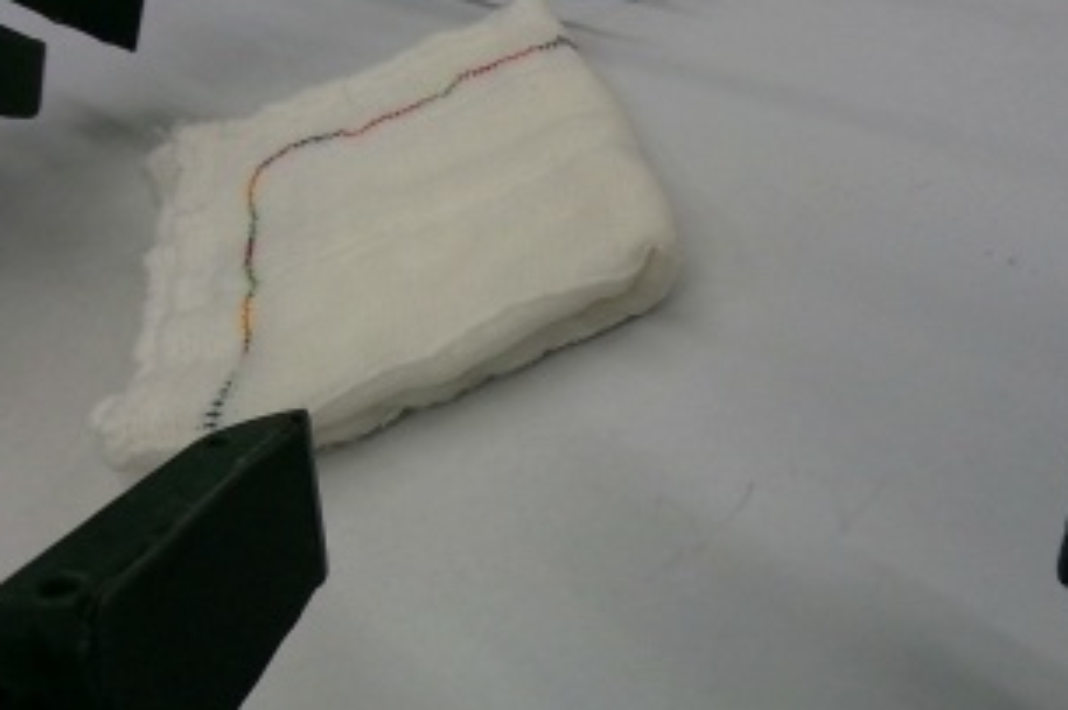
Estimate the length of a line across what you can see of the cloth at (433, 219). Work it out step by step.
Real size ~ 13.2 cm
Edges: (143, 330), (634, 143)
Size in pixels = sqrt((634 - 143)**2 + (330 - 143)**2) = 525 px
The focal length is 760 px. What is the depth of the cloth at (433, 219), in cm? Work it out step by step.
Distance from the camera = focal length * real size / size in pixels = 760 * 13.2 / 525 = 19.1 cm
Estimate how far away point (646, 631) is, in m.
0.134
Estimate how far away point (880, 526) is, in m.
0.138
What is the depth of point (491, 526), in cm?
15.4
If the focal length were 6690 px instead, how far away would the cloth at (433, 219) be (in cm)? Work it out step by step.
Distance from the camera = focal length * real size / size in pixels = 6690 * 13.2 / 525 = 168.2 cm
